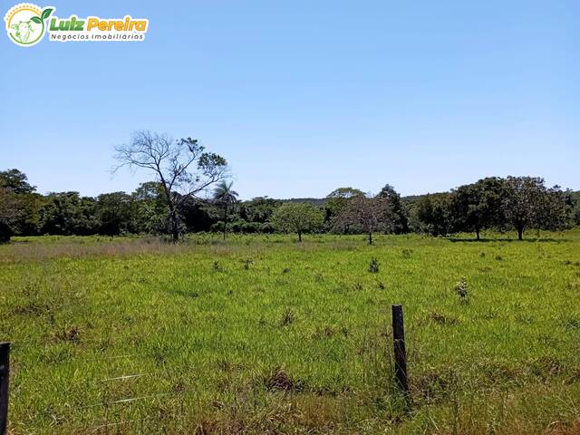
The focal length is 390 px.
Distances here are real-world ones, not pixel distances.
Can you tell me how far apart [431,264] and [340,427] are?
51.3 ft

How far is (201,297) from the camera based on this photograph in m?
11.7

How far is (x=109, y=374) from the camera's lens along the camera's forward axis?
598cm

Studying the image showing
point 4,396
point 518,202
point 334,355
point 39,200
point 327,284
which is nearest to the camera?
point 4,396

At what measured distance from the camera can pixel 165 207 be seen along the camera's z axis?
184 feet

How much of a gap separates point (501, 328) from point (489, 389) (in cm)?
366

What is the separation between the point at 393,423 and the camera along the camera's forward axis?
433cm

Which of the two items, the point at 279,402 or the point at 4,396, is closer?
the point at 4,396

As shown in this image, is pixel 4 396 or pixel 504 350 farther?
pixel 504 350

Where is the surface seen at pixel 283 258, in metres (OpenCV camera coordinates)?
(-0.37, 2.22, 21.11)

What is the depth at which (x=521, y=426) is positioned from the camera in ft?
12.5

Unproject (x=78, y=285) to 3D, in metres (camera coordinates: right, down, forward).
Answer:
(-6.91, 2.23, 12.80)

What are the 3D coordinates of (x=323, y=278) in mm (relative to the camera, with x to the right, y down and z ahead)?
(1245, 2303, 14758)

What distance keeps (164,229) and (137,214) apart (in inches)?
840

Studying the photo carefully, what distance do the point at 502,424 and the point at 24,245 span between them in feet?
99.3

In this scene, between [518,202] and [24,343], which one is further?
[518,202]

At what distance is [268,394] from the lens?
5.03 meters

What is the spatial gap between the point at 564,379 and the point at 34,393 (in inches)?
288

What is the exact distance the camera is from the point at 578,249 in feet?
86.7

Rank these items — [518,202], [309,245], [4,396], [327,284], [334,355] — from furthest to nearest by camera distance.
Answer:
1. [518,202]
2. [309,245]
3. [327,284]
4. [334,355]
5. [4,396]

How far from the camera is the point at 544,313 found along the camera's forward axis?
9.55 m

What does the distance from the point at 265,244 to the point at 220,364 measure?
86.3 feet

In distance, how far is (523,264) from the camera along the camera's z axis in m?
18.5
